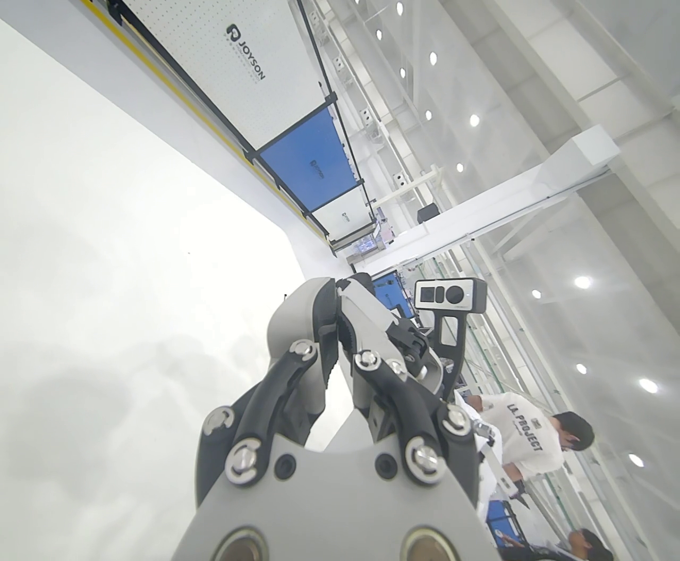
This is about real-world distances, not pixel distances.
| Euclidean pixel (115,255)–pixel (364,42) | 6.53 meters |
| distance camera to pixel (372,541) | 0.05 meters |
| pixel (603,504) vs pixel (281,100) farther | Pixel (603,504) |
